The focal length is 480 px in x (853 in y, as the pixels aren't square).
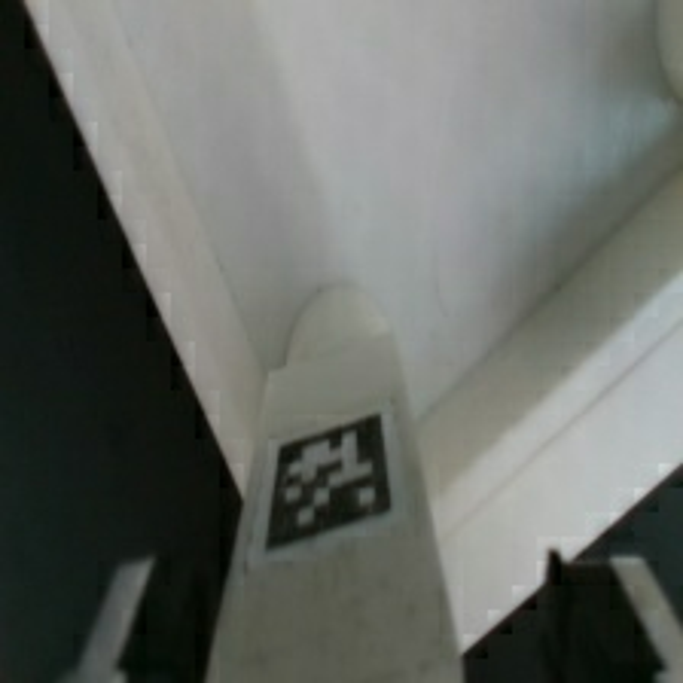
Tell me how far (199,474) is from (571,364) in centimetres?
10.6

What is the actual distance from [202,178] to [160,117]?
0.045 ft

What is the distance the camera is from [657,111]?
0.425 feet

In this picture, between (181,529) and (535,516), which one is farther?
(181,529)

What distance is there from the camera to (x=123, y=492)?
0.486 feet

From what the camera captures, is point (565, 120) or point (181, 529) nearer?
point (565, 120)

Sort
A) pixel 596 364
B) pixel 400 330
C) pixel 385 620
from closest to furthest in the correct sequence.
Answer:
1. pixel 385 620
2. pixel 596 364
3. pixel 400 330

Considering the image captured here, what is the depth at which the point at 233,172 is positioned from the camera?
0.130m

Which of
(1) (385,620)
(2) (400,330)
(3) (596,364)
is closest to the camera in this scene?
(1) (385,620)

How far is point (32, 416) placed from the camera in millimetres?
143

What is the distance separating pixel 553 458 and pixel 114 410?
0.123 m

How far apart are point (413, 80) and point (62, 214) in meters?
0.097

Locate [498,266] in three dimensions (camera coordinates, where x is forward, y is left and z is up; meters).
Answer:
(0.137, -0.043, 0.011)

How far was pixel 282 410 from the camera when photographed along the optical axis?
0.102 metres

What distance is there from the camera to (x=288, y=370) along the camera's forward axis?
4.52 inches

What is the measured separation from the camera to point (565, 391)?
11.8cm

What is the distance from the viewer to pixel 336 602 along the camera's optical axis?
65mm

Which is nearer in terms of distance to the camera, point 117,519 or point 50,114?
point 50,114

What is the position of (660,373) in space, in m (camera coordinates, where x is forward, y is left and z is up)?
(0.118, -0.076, -0.005)

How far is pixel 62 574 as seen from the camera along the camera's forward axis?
0.502 feet

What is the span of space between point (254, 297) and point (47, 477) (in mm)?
72

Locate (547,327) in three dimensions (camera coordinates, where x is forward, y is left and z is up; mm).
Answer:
(132, -55, 1)

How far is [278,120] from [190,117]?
0.023 meters
